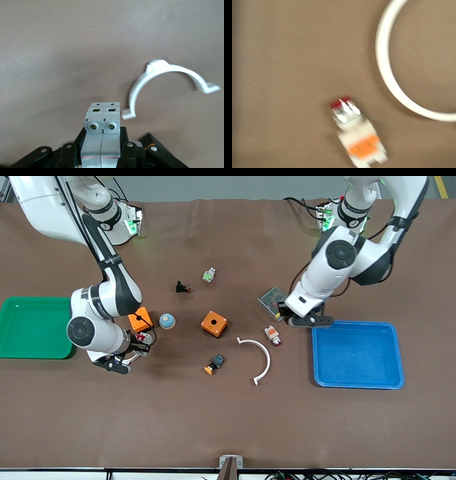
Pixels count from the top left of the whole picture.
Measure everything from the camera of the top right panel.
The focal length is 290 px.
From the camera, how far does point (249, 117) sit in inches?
12.60

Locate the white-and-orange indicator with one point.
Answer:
(357,135)

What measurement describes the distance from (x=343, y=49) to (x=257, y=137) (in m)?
0.14

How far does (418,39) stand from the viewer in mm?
329

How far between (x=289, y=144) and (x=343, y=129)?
6.8 centimetres

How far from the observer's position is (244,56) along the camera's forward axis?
12.56 inches

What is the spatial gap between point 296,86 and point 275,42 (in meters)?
0.05

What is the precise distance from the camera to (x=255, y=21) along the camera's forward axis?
1.048 feet

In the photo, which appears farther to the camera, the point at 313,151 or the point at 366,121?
the point at 313,151

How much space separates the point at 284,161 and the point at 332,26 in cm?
16.2

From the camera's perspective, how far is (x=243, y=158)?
32.0 centimetres

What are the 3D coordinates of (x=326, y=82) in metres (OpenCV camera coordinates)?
(-0.019, -0.001, 0.324)

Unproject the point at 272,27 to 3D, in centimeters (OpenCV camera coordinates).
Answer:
(-7.7, -6.0, 32.0)

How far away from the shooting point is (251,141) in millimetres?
320

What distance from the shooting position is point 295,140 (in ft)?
1.06

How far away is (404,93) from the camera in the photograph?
0.33m

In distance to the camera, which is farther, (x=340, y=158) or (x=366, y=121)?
(x=340, y=158)
